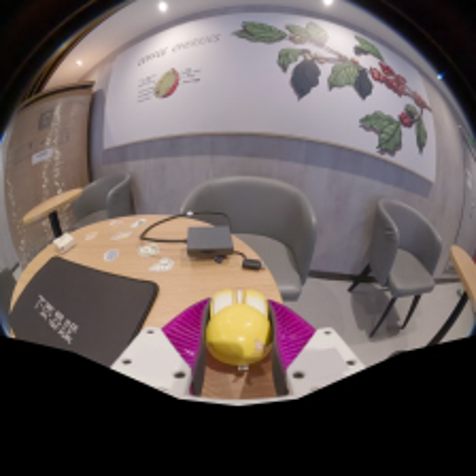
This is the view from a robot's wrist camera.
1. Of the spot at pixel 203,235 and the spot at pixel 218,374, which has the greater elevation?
the spot at pixel 203,235
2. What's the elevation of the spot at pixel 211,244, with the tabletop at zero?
roughly 2.8 centimetres
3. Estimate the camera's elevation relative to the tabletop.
roughly 17.4 centimetres
